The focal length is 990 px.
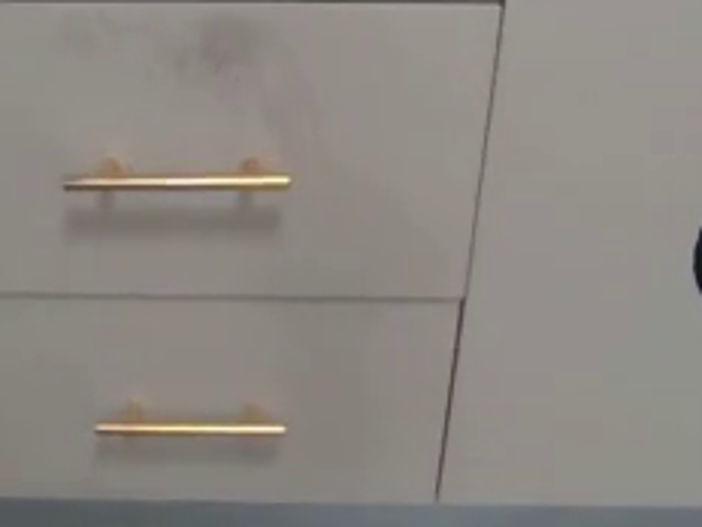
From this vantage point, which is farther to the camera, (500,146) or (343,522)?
(343,522)

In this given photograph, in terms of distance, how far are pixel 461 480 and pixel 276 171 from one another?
38.2cm

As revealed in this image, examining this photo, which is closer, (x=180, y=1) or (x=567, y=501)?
(x=180, y=1)

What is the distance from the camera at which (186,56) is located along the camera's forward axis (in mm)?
639

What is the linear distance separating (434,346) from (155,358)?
0.752ft

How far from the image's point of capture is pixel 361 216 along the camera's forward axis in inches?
28.82

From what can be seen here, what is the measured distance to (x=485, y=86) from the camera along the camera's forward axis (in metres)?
0.678

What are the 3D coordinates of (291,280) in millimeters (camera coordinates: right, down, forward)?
(-48, 13, 762)

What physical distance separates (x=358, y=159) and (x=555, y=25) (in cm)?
15.8

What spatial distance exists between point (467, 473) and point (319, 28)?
0.464 metres

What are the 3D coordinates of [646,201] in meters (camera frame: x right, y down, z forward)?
(0.215, -0.046, 0.749)

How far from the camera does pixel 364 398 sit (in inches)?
33.34

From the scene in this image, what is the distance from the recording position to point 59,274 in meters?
0.737

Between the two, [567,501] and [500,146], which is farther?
[567,501]

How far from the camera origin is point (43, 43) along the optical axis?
0.622 metres

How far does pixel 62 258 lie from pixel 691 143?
46.8cm

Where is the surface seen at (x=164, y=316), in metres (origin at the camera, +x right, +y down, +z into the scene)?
(-0.151, 0.042, 0.774)

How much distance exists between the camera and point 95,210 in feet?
2.312

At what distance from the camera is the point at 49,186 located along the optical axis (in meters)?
0.688

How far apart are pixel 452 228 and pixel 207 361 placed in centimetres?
23.1

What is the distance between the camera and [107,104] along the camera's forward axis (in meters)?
0.654
